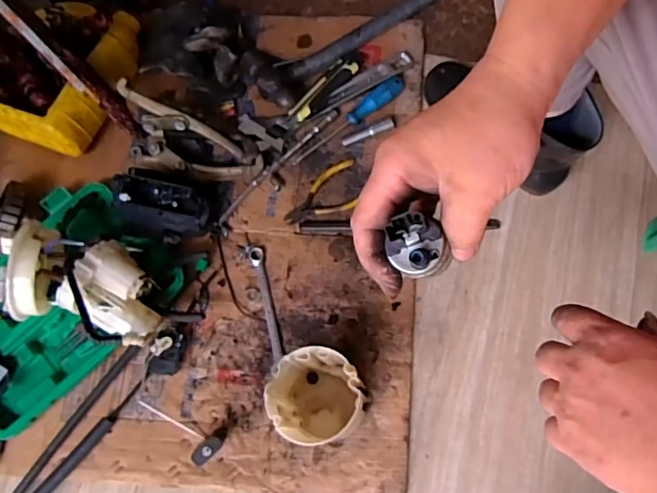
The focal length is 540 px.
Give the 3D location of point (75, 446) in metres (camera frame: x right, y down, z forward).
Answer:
(-0.312, 0.249, 0.705)

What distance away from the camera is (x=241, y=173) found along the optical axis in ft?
2.548

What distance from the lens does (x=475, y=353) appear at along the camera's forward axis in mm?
676

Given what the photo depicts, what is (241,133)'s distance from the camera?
783 mm

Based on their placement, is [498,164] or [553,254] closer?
[498,164]

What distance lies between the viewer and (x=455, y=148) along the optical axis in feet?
0.870

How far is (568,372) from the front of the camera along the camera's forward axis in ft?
1.002

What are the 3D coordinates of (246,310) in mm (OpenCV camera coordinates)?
(-107, 85, 733)

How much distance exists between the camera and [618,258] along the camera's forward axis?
0.695 m

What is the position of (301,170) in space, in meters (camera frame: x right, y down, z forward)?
(-0.036, -0.109, 0.782)

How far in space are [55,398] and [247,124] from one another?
0.440 m

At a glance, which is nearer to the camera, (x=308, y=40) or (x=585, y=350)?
(x=585, y=350)

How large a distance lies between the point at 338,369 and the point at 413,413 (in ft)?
0.357

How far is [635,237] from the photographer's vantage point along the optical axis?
694 millimetres

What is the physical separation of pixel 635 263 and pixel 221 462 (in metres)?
0.592

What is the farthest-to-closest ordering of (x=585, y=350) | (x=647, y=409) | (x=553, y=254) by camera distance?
(x=553, y=254)
(x=585, y=350)
(x=647, y=409)

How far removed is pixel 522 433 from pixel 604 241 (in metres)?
0.278

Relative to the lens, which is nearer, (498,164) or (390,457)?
(498,164)

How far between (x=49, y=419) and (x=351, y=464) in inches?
15.54

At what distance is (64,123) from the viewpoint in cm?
76.3

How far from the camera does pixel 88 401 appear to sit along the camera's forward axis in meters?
0.718

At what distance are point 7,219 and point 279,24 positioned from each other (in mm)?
480

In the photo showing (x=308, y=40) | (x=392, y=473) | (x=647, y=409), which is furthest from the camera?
(x=308, y=40)
